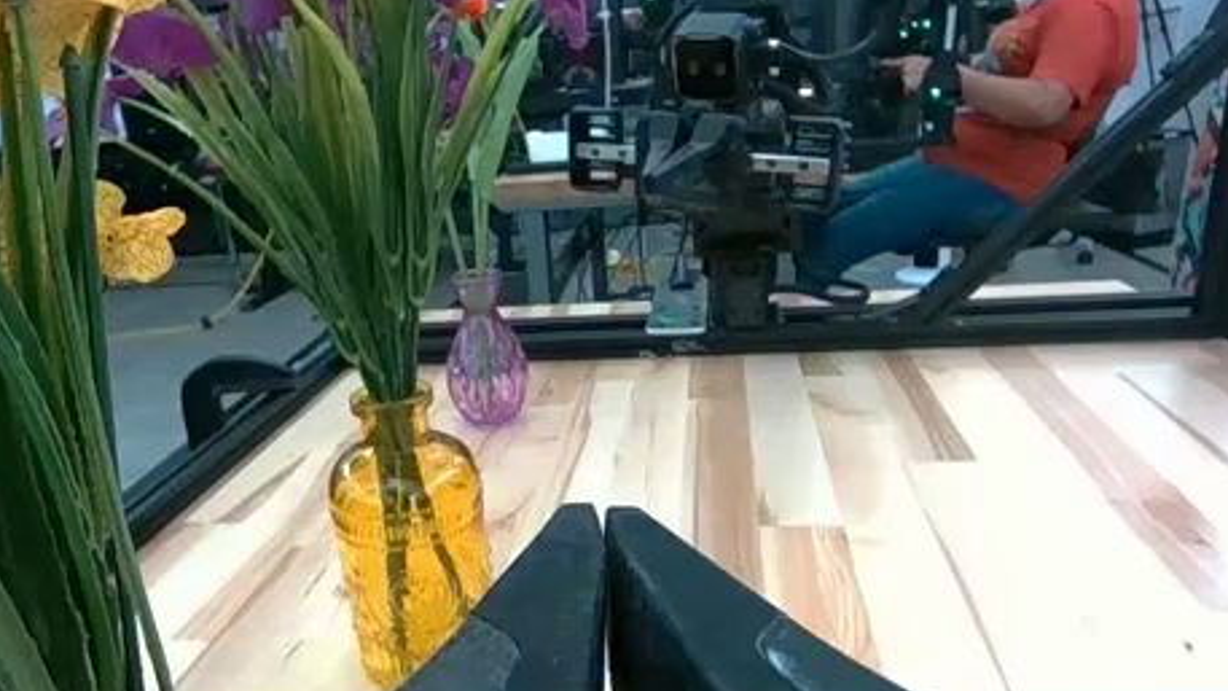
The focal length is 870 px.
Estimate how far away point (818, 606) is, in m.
0.405
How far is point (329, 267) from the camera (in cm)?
31.5
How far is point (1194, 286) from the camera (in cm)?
69.1
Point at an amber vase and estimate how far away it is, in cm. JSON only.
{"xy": [407, 479], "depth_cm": 35.1}
